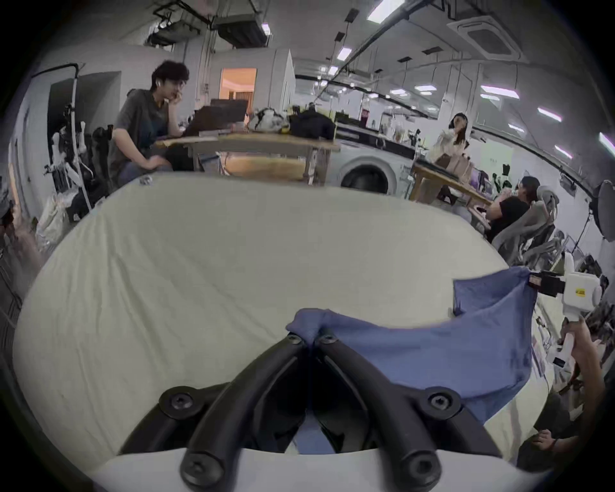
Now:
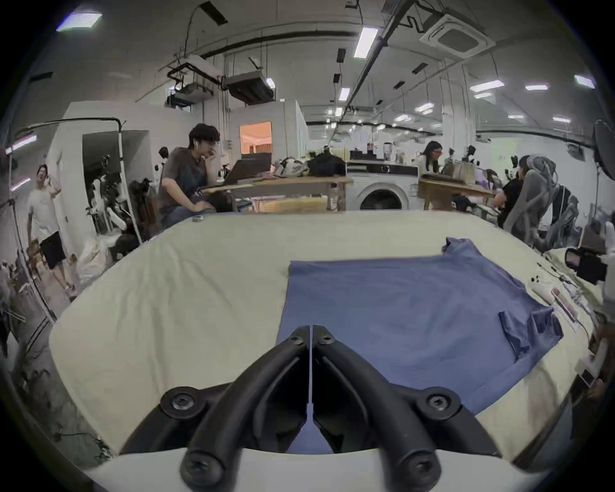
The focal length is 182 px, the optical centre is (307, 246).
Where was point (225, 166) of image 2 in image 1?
[196, 112]
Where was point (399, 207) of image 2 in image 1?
[385, 188]
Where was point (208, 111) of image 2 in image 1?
[190, 51]
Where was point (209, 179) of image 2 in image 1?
[170, 126]
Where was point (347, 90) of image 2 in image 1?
[347, 51]
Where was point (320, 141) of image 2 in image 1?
[306, 97]
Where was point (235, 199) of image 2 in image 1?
[197, 153]
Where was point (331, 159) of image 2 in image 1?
[319, 118]
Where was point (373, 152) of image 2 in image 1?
[367, 120]
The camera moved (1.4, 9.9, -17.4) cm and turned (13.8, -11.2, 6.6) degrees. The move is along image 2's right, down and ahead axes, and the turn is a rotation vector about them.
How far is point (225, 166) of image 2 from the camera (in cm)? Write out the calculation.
In image 1: (196, 112)
Lens distortion: too large to triangulate
Depth: about 321.2 cm
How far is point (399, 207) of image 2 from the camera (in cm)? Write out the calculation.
In image 1: (385, 188)
Lens distortion: too large to triangulate
Depth: about 130.6 cm
